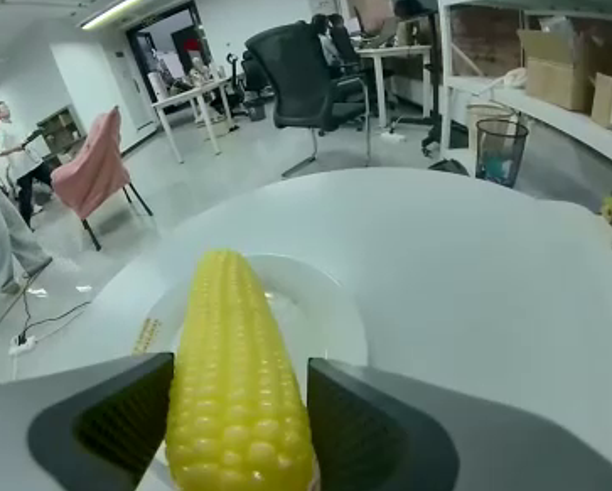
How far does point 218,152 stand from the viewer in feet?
8.140

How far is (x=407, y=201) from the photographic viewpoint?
0.260 m

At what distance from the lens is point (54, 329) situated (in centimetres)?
85.5

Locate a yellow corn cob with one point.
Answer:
[235, 387]

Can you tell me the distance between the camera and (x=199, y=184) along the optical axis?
76.24 inches

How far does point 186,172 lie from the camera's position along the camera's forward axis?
87.22 inches

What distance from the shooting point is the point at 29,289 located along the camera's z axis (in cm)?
109.5

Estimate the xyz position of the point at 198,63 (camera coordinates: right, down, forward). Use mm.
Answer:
(-1308, -2438, 2661)

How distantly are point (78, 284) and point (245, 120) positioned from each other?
10.531 feet

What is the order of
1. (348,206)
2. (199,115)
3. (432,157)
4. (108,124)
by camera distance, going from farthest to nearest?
(199,115) → (432,157) → (108,124) → (348,206)

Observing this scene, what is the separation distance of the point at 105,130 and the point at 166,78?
1.259 meters

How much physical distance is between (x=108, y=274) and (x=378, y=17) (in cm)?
402.2

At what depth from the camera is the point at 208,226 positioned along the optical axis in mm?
276

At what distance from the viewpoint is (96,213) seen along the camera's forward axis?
185.1 centimetres

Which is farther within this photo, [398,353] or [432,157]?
[432,157]

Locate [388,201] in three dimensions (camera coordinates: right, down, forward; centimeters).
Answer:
(8.6, -4.4, 26.3)

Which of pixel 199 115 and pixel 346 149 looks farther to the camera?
pixel 199 115

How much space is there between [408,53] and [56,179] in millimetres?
2889

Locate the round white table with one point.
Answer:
(491, 297)

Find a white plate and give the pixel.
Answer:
(336,307)
